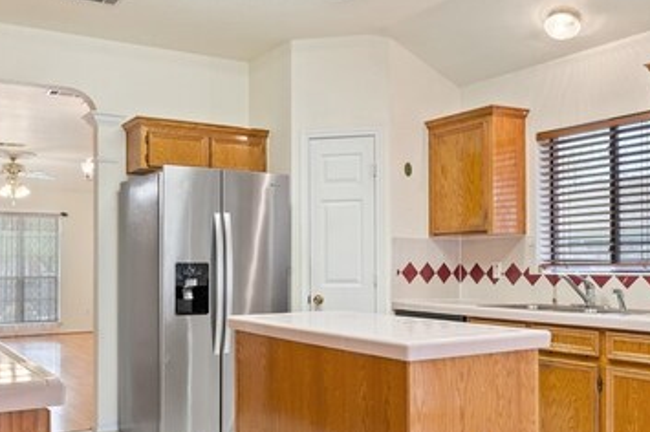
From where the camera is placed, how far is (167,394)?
4.16 meters

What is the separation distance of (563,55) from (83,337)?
8.72 m

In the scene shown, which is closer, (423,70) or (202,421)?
(202,421)

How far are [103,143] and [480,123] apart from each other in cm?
255

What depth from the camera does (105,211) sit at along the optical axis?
477 cm

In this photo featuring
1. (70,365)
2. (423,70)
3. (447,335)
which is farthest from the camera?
(70,365)

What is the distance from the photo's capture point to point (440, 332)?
99.0 inches

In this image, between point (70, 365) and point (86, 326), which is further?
point (86, 326)

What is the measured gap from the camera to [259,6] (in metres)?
4.28

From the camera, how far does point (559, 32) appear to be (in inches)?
161

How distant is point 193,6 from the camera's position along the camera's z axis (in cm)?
425

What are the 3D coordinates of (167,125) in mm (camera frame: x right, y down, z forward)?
(-1067, -608, 4670)

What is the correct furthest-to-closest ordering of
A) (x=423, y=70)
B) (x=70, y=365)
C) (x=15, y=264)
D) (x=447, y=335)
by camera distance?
(x=15, y=264) → (x=70, y=365) → (x=423, y=70) → (x=447, y=335)

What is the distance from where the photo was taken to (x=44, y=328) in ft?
36.6

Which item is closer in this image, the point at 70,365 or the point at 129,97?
the point at 129,97

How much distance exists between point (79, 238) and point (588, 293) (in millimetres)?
9344

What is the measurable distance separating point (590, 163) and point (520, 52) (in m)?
0.85

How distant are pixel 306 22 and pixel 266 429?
272 cm

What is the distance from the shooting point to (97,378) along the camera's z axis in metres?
4.64

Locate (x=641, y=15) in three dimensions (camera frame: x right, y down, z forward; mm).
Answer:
(1675, -1059, 3953)

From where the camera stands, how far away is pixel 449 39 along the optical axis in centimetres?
476

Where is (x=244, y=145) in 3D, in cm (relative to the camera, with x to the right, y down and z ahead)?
(-59, -50, 501)

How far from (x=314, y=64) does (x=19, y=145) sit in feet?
15.4
